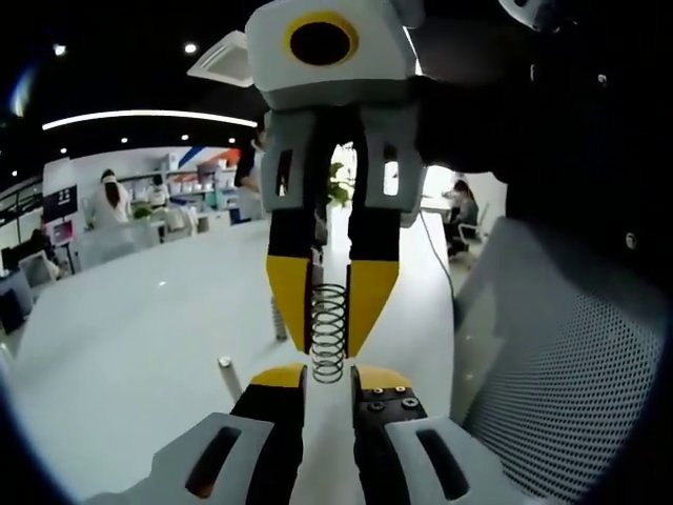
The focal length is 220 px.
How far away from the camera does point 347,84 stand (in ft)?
0.260

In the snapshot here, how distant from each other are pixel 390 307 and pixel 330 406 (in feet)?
0.655

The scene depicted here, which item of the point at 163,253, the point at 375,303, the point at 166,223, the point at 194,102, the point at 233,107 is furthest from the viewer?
the point at 233,107

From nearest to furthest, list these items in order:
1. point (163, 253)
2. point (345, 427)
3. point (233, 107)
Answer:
point (345, 427), point (163, 253), point (233, 107)

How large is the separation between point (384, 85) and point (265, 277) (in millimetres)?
438

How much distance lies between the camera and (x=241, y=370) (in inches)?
7.91

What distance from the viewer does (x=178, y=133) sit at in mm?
3283

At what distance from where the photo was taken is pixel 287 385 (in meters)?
0.078

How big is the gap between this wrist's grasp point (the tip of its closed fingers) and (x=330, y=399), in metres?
0.088

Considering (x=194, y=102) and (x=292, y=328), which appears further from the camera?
(x=194, y=102)

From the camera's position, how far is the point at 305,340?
9.5 centimetres

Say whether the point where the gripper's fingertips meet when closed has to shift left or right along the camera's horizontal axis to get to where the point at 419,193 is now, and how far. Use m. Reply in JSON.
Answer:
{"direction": "right", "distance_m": 0.033}

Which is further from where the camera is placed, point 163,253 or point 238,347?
point 163,253

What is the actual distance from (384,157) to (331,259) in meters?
0.486

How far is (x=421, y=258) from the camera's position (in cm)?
58.2

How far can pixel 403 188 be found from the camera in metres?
0.090

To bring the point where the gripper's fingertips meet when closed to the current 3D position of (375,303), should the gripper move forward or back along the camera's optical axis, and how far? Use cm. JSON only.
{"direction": "back", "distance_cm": 2.7}

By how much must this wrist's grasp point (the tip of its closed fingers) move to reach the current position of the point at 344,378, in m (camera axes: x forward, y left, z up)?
(0.084, -0.006, -0.058)

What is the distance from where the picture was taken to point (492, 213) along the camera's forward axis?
3.266 meters

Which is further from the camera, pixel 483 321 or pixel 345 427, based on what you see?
pixel 483 321

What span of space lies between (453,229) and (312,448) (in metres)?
3.568

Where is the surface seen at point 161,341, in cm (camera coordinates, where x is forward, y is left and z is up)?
(22.3, 23.8, -11.0)

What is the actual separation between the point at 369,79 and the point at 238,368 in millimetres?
263

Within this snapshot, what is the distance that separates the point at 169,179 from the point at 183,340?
4.791 metres

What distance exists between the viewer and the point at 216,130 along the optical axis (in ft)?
12.992

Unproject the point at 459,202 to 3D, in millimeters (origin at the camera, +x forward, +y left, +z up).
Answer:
(3086, -1990, 938)

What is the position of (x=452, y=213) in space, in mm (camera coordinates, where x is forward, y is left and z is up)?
(3134, -1875, 764)
